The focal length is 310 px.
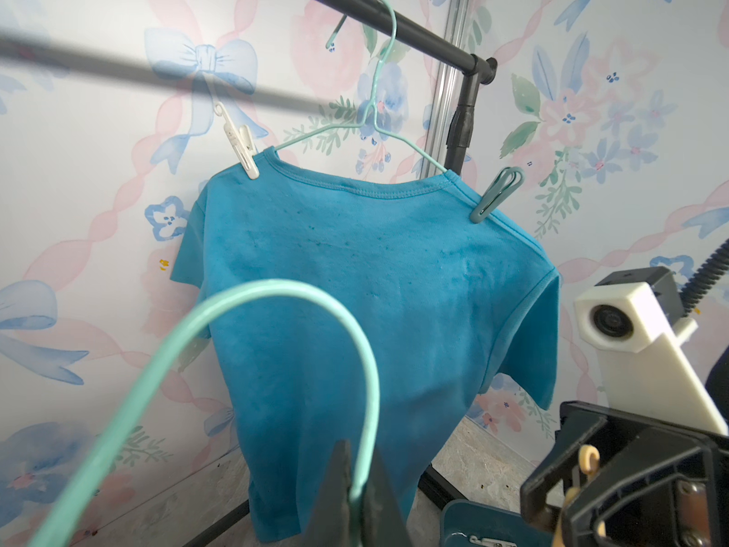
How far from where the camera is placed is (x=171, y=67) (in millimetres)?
383

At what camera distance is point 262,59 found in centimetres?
45.6

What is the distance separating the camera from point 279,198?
0.356 metres

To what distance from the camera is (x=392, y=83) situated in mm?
647

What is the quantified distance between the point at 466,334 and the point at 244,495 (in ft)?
1.655

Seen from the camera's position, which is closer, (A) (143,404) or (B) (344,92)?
(A) (143,404)

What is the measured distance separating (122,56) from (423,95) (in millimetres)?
580

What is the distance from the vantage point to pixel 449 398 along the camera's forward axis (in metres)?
0.346

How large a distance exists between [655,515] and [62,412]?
620mm

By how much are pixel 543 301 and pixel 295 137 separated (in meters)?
0.445

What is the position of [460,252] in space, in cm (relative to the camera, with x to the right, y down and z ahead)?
(9.9, -2.0, 31.9)

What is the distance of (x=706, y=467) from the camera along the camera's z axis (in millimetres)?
148

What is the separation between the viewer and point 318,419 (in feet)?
1.381

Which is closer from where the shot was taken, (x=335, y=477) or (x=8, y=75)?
(x=335, y=477)

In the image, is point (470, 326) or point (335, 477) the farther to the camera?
point (470, 326)

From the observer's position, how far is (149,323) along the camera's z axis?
45.6cm

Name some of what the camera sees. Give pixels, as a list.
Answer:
- teal hanger [285, 284]

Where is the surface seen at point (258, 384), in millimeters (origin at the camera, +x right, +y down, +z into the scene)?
(-154, 151, 438)
